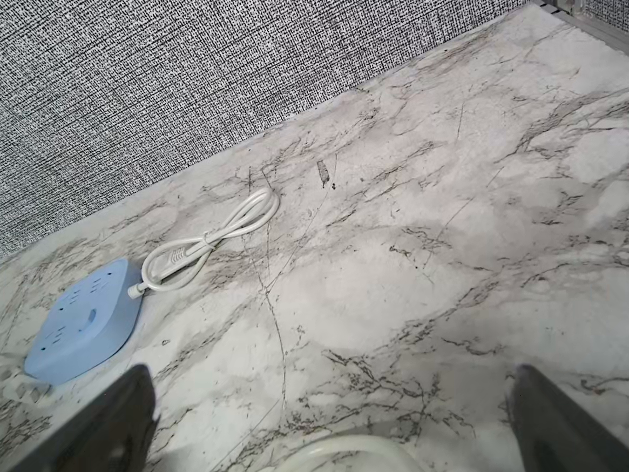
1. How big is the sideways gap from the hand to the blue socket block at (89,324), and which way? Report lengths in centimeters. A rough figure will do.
23 cm left, more or less.
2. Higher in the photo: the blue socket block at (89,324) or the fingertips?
The blue socket block at (89,324) is higher in the photo.
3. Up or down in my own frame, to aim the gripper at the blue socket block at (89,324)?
Move down.
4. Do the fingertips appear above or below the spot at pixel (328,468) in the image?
The fingertips appear above the spot at pixel (328,468) in the image.
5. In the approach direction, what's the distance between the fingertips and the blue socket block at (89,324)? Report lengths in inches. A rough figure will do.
7 in or so.
